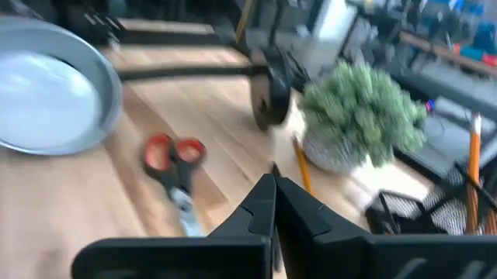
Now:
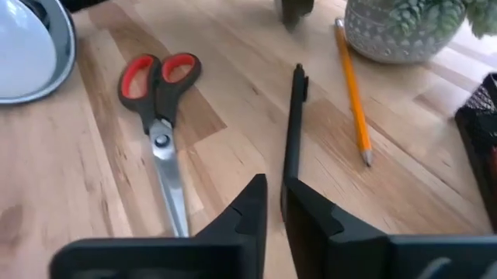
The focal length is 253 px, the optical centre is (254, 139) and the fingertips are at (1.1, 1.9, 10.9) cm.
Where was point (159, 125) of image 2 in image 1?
[180, 193]
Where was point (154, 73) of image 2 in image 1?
[169, 150]
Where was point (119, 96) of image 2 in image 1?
[141, 165]
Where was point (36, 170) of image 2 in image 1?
[72, 218]
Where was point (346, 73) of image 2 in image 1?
[303, 172]
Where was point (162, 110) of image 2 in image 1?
[182, 182]
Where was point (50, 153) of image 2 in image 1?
[81, 204]
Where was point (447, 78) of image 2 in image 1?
[360, 187]
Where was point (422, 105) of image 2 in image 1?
[347, 201]
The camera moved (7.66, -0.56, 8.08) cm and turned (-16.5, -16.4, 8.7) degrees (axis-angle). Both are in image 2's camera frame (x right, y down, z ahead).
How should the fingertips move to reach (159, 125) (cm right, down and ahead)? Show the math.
Match in image 1: (180, 193)
Lens distortion: small
Without the rotation = (180, 193) rotated by (16.5, 16.4, -8.7) degrees = (258, 123)
Disparity in x = 258 − 159 = 99 px
Pixels from centre = 258 − 254 = 4 px
Depth = (focal length × move right − pixels from centre × move ahead) ÷ disparity = (253 × 7.66 − 4 × 8.08) ÷ 99 = (1937.98 − 32.32) ÷ 99 = 1905.66 ÷ 99 = 19.2 cm
Right of the camera = (x − centre x) × depth ÷ focal length = (159 − 254) × 19.2 ÷ 253 = -7.2 cm
Down from the camera = (y − centre y) × depth ÷ focal length = (125 − 139) × 19.2 ÷ 253 = -1.1 cm
From the fingertips = (right, down, depth) − fingertips = (-7.2, -1.1, 19.2) − (1.1, 1.9, 10.9) = (-8.3, -3.0, 8.3) cm
Between the fingers? no
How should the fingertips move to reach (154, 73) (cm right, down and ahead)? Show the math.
Match in image 1: (169, 150)
Lens distortion: small
Without the rotation = (169, 150) rotated by (16.5, 16.4, -8.7) degrees = (241, 84)
Disparity in x = 241 − 154 = 87 px
Pixels from centre = 241 − 254 = -13 px
Depth = (focal length × move right − pixels from centre × move ahead) ÷ disparity = (253 × 7.66 − (-13) × 8.08) ÷ 87 = (1937.98 − (-105.04)) ÷ 87 = 2043.02 ÷ 87 = 23.5 cm
Right of the camera = (x − centre x) × depth ÷ focal length = (154 − 254) × 23.5 ÷ 253 = -9.3 cm
Down from the camera = (y − centre y) × depth ÷ focal length = (73 − 139) × 23.5 ÷ 253 = -6.1 cm
From the fingertips = (right, down, depth) − fingertips = (-9.3, -6.1, 23.5) − (1.1, 1.9, 10.9) = (-10.4, -8.0, 12.6) cm
Between the fingers? no
